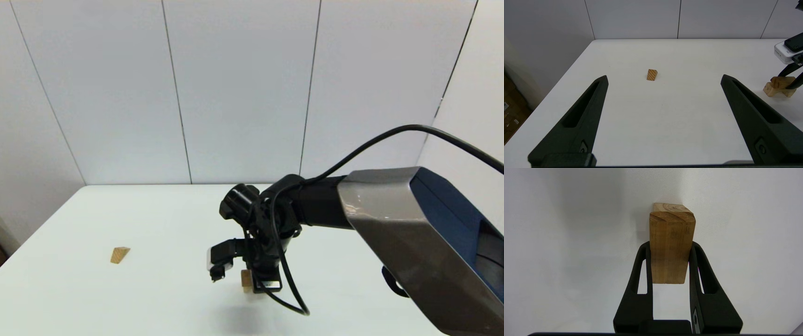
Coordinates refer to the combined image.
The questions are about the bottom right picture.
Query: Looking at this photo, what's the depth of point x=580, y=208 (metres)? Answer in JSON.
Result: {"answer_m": 0.177}
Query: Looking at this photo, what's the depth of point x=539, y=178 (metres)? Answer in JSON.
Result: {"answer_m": 0.156}
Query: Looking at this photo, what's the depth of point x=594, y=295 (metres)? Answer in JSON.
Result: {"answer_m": 0.243}
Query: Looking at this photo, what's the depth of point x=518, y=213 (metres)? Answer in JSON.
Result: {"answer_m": 0.167}
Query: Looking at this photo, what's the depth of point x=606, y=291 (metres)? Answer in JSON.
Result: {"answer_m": 0.243}
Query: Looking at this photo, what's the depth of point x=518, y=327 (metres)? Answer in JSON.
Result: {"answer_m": 0.244}
